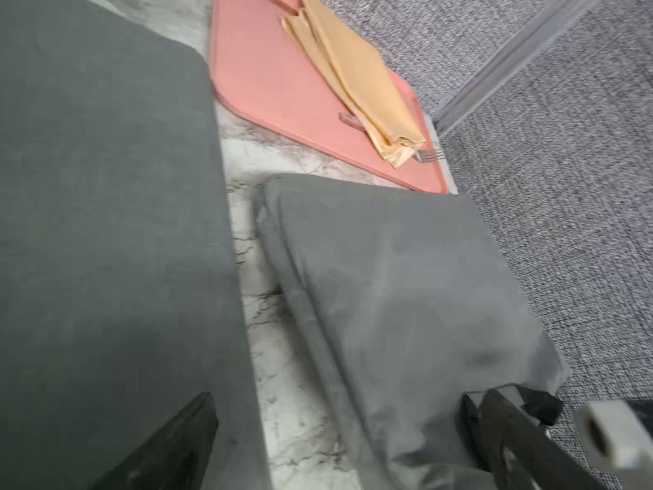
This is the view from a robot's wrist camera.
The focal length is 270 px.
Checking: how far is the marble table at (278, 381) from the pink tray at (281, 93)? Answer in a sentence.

The pink tray at (281, 93) lies at a distance from the marble table at (278, 381) of about 0.273 m.

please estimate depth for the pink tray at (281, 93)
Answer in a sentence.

Relative to the camera, the pink tray at (281, 93) sits at a depth of 0.309 m.

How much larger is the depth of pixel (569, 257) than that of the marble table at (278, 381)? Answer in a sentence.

In this image, pixel (569, 257) is behind the marble table at (278, 381) by roughly 0.245 m.

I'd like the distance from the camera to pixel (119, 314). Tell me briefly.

From the lens, pixel (119, 314) is about 0.132 m away.

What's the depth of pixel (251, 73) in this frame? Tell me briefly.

The camera sees pixel (251, 73) at a depth of 0.293 m.

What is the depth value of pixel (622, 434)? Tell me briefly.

The range from the camera to pixel (622, 434) is 0.132 m.

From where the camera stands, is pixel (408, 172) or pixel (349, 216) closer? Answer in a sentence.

Looking at pixel (408, 172) and pixel (349, 216), the camera sits closer to pixel (349, 216).

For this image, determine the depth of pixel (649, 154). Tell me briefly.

Measured from the camera, pixel (649, 154) is 0.369 m away.

